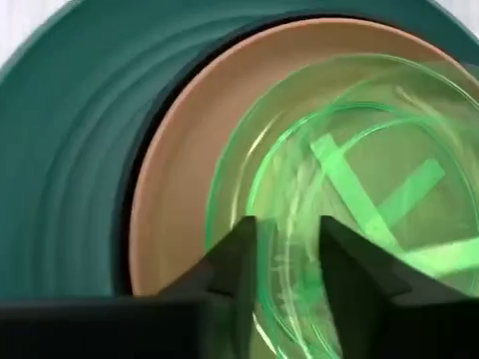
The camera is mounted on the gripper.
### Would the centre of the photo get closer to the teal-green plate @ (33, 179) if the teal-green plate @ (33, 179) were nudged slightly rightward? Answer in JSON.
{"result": "yes"}

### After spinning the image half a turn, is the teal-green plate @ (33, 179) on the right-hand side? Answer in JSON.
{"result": "yes"}

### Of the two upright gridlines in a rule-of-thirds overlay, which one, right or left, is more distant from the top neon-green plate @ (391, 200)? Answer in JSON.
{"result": "left"}

